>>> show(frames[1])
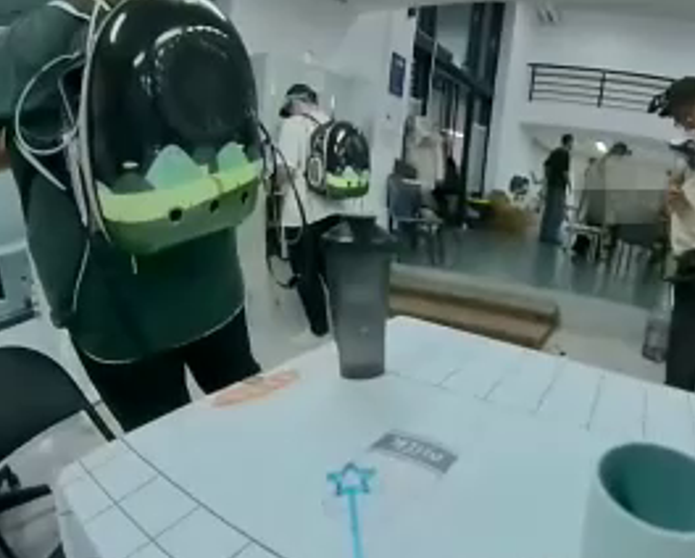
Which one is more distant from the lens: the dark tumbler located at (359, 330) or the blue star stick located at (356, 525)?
the dark tumbler
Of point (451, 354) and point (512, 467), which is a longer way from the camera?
point (451, 354)
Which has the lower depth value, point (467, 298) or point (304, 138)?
point (304, 138)
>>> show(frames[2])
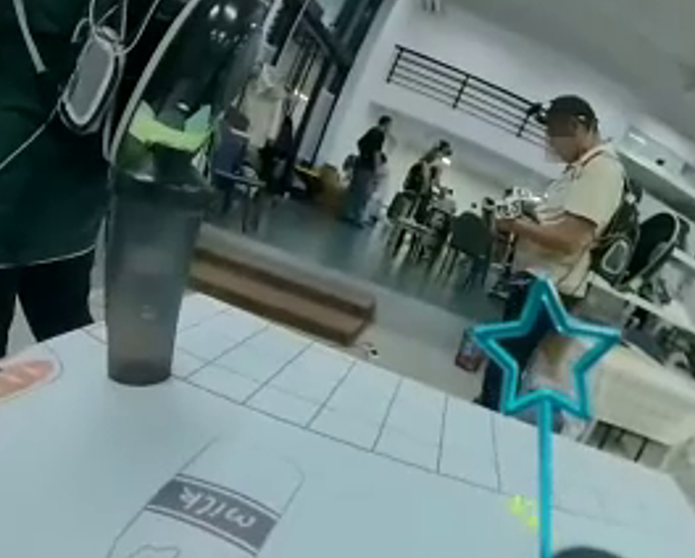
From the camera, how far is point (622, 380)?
44.3 inches
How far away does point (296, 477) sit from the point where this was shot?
12.4 inches
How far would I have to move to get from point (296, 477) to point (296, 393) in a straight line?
5.2 inches
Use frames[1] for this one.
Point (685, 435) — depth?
12.9 inches
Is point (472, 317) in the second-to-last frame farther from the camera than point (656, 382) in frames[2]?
yes
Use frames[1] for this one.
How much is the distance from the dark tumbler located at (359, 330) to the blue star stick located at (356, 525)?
10.5 inches
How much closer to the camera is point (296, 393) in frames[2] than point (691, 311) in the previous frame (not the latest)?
29.1 inches
